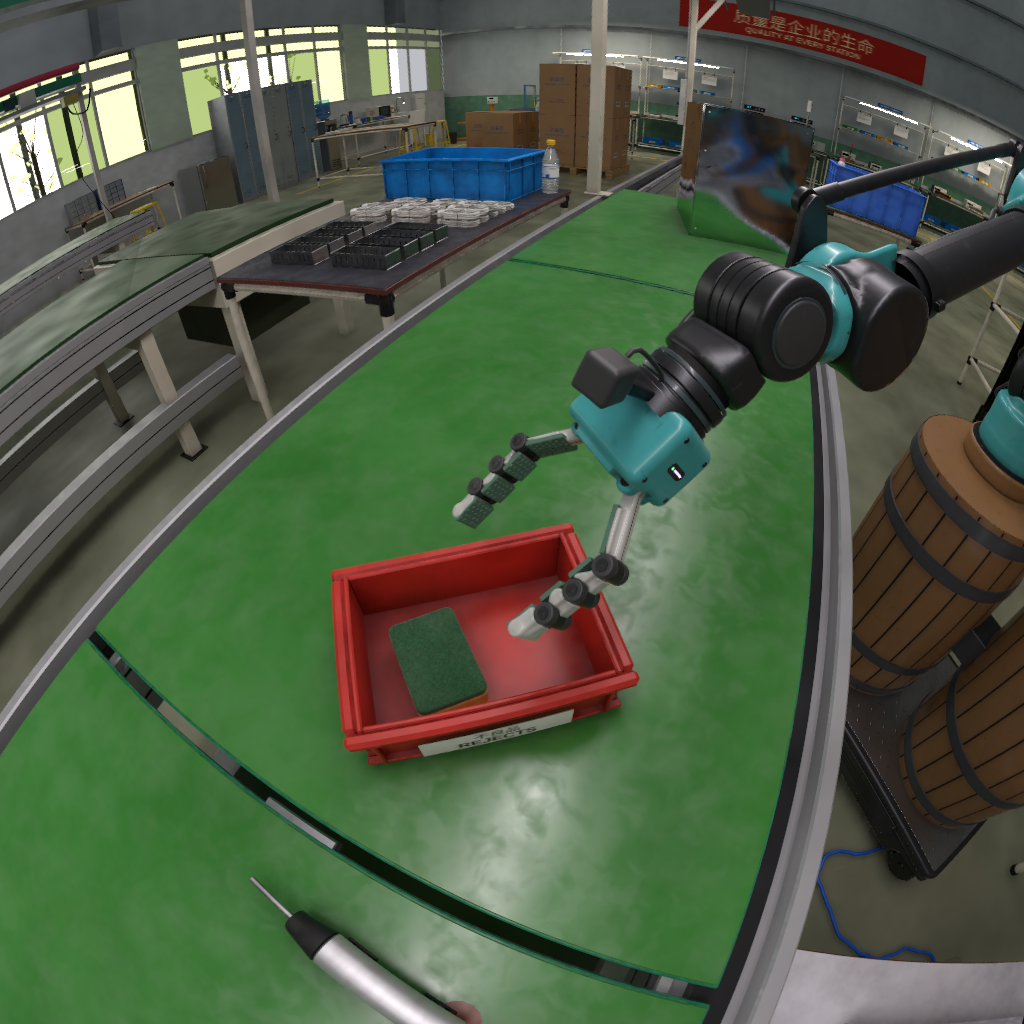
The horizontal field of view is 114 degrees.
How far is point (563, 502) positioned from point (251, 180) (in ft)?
27.55

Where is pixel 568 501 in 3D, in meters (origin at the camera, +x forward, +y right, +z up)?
(0.622, 0.069, 0.013)

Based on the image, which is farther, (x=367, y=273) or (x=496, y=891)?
(x=367, y=273)

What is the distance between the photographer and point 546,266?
118.5 cm

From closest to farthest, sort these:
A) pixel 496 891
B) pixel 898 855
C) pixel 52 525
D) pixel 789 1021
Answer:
pixel 496 891 < pixel 789 1021 < pixel 898 855 < pixel 52 525

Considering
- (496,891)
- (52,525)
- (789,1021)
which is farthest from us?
(52,525)

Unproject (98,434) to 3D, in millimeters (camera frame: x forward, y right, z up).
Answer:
(2051, -2147, 402)

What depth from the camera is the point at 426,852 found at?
0.35 m

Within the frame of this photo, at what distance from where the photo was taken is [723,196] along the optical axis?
1.32 metres

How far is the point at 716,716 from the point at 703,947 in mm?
215

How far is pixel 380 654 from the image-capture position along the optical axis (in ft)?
1.56

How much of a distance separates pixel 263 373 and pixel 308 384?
335 mm

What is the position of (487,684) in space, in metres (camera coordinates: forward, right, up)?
(0.456, -0.023, -0.159)

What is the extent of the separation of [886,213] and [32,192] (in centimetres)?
1308.9

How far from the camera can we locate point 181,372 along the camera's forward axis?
2401mm

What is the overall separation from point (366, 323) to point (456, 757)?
8.679 feet

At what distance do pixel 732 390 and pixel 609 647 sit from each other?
229mm

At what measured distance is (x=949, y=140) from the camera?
551.7cm

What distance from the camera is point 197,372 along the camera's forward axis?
2381mm

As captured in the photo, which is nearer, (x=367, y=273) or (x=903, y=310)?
(x=903, y=310)

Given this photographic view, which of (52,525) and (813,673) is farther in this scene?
(52,525)

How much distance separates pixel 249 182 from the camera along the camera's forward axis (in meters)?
5.99

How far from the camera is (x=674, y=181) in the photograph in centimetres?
281.9
